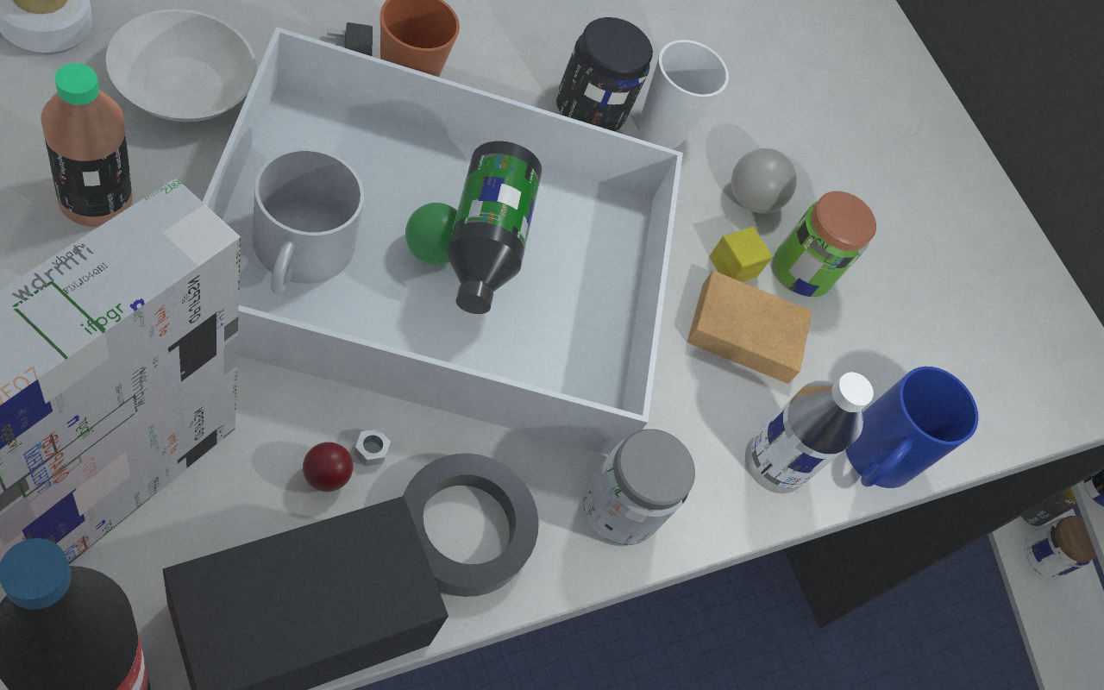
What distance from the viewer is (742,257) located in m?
1.077

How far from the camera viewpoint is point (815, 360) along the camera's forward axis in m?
1.087

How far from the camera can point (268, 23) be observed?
3.661 feet

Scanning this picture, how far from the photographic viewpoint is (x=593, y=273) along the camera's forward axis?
3.495 feet

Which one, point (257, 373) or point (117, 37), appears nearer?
point (257, 373)

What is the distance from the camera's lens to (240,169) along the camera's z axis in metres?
1.009

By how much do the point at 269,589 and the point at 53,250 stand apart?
379 mm

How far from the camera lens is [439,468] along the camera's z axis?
904 millimetres

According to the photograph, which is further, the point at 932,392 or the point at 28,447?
the point at 932,392

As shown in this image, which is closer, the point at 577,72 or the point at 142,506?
the point at 142,506

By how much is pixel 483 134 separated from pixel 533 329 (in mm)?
212

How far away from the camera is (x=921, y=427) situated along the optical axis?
1.048 metres

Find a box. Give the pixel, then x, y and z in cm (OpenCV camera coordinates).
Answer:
[306,603], at (-17.0, 17.9, 76.3)

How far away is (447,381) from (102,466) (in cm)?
28.0

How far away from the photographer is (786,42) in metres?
1.304

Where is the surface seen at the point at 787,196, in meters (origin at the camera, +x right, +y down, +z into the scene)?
(0.240, -0.151, 1.122)

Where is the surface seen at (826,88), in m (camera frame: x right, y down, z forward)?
(0.319, -0.298, 1.283)

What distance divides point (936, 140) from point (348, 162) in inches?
27.04
